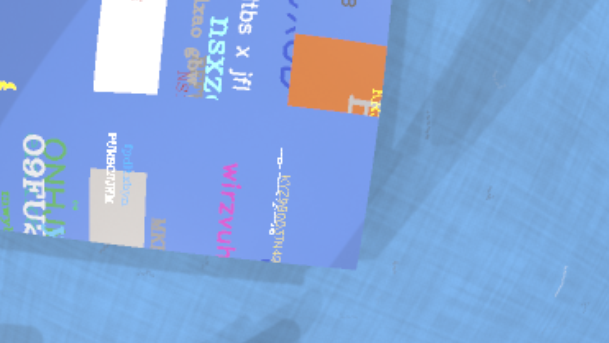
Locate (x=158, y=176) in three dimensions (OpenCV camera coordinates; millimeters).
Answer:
(-35, 1, 108)

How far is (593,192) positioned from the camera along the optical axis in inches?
5.27

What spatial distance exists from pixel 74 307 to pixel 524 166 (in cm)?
14.5

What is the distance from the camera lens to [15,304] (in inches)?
5.00

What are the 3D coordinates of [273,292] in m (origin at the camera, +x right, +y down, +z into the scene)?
(-0.009, 0.035, 0.132)

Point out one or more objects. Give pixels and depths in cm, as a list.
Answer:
- book (91, 79): 10.3 cm

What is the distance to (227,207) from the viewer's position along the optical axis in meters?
0.11

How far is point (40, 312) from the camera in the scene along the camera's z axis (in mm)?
128

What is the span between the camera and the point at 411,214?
13.1cm

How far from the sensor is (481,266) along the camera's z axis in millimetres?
135

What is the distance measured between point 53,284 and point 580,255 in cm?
17.2

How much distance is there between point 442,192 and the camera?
0.427 feet

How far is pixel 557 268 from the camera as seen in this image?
0.14m
